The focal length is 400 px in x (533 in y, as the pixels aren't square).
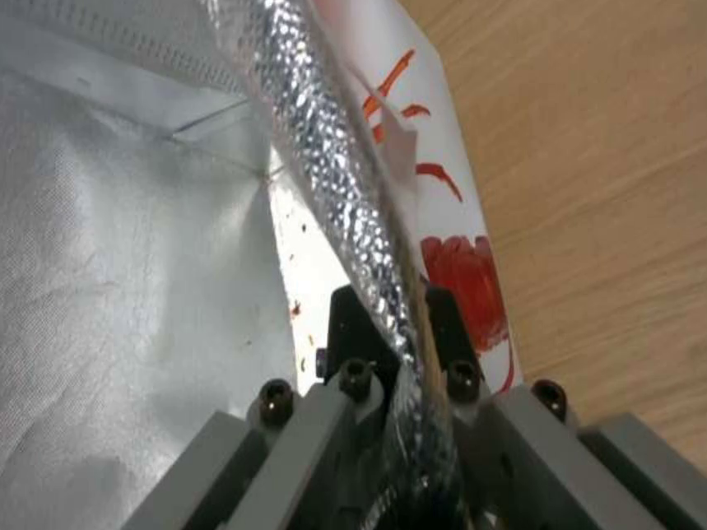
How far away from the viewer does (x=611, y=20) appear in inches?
13.93

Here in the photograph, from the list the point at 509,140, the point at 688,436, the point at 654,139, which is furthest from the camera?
the point at 509,140

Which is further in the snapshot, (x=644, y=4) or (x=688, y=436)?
(x=644, y=4)

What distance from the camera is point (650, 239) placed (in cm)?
28.7

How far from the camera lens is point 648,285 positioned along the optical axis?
279mm

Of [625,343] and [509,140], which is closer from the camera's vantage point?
[625,343]

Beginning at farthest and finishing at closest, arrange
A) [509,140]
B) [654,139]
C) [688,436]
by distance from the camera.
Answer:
[509,140]
[654,139]
[688,436]

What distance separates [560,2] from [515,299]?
0.237 metres

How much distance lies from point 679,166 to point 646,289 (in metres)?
0.075

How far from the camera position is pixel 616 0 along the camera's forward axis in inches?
14.07

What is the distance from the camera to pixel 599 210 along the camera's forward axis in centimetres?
31.3

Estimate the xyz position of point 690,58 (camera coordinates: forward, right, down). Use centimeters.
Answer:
(30.7, 26.2, -12.0)

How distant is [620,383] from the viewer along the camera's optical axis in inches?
10.70

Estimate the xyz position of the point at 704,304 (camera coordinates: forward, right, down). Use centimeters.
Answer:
(25.8, 22.9, 1.9)

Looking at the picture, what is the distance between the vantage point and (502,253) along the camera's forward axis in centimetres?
34.9

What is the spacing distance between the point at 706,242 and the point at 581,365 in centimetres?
10.1

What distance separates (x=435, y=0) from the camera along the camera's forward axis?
0.499 metres

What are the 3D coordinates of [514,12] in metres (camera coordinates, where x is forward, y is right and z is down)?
(0.421, 0.172, -0.202)

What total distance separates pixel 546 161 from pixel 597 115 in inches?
1.88

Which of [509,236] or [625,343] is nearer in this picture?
[625,343]

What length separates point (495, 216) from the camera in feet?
1.192

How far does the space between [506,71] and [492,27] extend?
0.176 ft

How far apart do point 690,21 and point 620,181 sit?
0.374 ft
